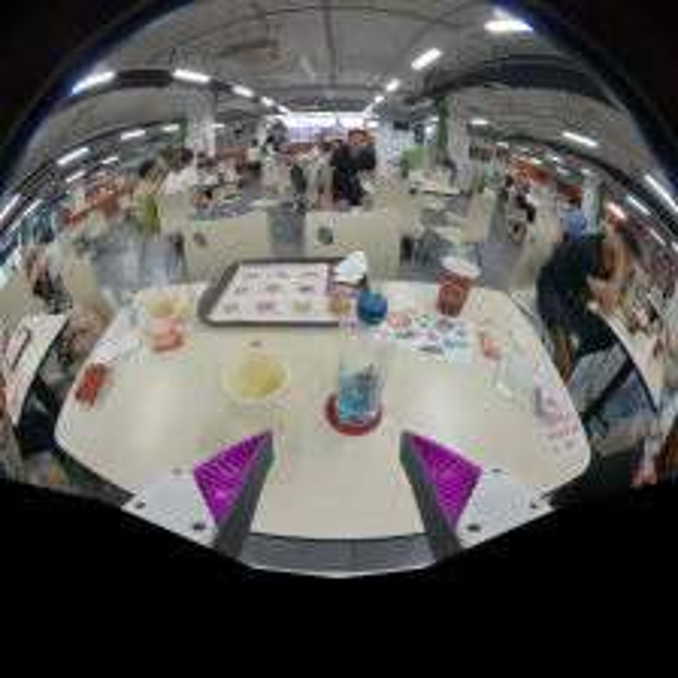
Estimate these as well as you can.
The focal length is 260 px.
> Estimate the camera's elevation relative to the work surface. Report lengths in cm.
The camera is at 36.4 cm.
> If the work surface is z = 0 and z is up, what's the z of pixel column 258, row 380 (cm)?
It's 4.6 cm up.
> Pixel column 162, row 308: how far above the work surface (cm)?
It's 3.8 cm up.
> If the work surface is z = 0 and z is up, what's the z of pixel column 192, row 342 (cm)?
Its height is 0.0 cm.
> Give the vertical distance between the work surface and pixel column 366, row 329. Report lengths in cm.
It's 19.3 cm up.
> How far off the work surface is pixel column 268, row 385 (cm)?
Its height is 3.1 cm.
